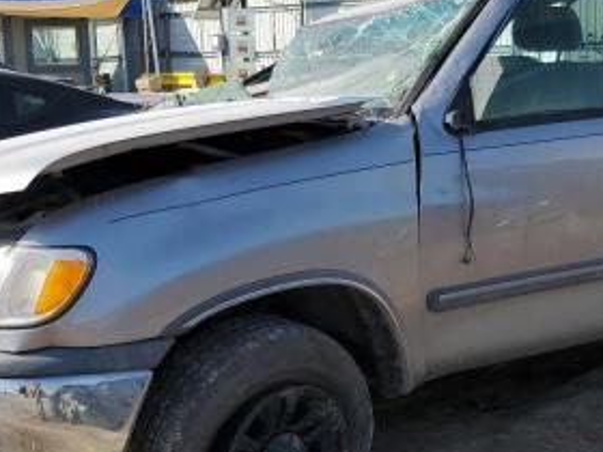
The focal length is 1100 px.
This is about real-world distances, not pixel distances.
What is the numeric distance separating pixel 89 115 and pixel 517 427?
505 centimetres

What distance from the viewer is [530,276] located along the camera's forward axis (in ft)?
12.6

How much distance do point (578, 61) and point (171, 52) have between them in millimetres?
25046

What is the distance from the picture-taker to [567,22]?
4192mm

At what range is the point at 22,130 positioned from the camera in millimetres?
8206

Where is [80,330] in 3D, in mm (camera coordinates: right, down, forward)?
(-582, 278, 2947)

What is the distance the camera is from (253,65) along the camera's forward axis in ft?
54.0

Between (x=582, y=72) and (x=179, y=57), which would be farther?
(x=179, y=57)

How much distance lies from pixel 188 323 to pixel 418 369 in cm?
96

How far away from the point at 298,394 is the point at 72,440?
71 cm

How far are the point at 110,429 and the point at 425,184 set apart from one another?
1.30m

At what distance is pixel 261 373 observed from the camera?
318 cm

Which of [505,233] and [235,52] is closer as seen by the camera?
[505,233]

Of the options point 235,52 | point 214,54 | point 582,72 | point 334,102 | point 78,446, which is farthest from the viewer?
point 214,54

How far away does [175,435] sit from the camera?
10.0 feet

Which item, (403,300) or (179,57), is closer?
(403,300)

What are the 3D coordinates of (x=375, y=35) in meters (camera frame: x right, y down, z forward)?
(0.29, -0.75, 4.33)

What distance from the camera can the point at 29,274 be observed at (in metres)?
2.98

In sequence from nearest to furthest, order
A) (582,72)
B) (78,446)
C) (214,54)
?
(78,446), (582,72), (214,54)

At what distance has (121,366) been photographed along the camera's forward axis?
2.96 metres

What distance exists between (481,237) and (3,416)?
166 cm

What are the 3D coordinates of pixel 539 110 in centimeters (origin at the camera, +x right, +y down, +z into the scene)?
(87, -42, 396)

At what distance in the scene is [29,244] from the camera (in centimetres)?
303
